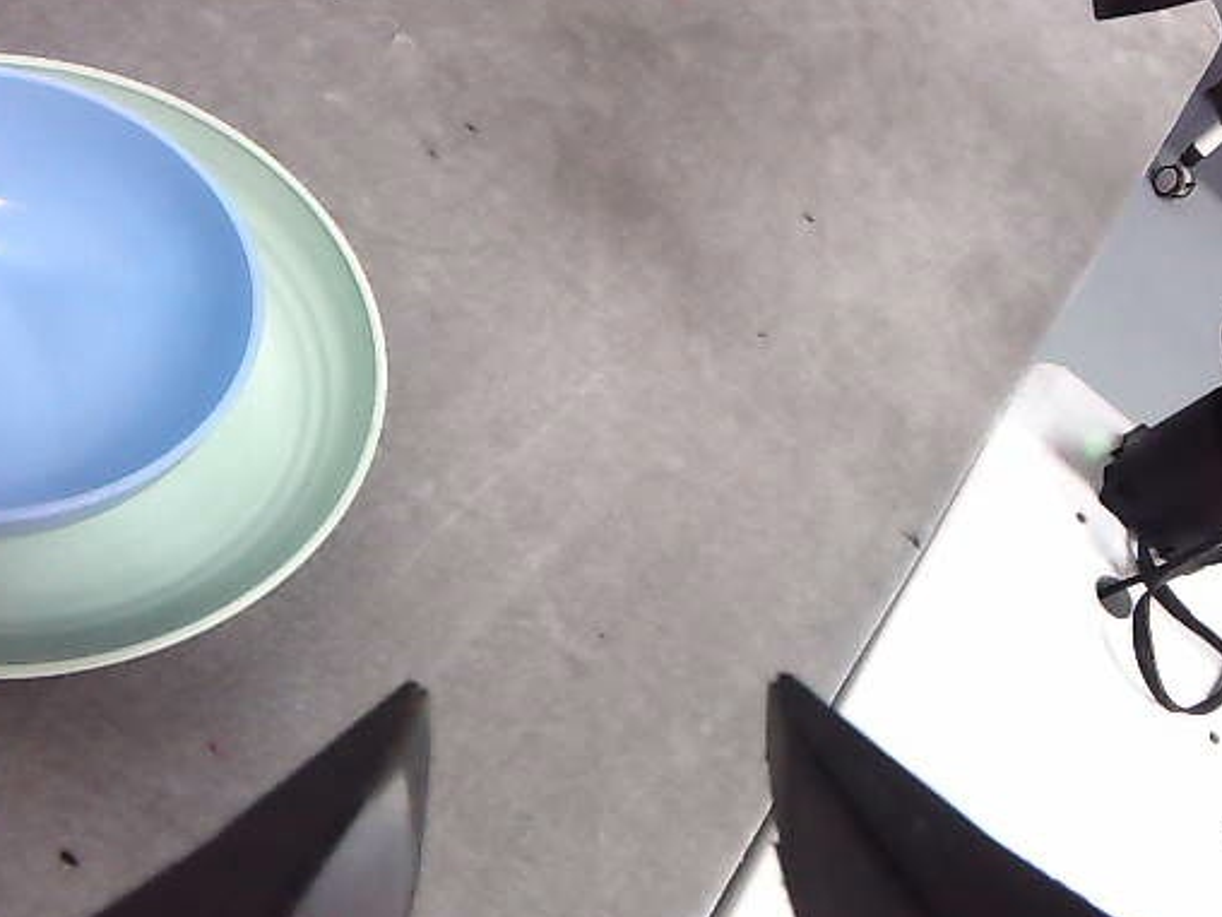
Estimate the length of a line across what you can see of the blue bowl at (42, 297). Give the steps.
Real span ≈ 12.3 cm
Edge pixels: (38, 78), (38, 523)
Apparent span = 523 − 78 = 445 px
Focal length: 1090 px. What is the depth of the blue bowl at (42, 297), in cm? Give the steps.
Distance from the camera = focal length × real span / apparent span = 1090 × 12.3 / 445 = 30.1 cm
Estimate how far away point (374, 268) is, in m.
0.40
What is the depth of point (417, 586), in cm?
35.3
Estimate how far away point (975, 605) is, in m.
0.44
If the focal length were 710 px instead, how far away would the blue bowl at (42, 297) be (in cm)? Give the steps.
Distance from the camera = focal length × real span / apparent span = 710 × 12.3 / 445 = 19.6 cm
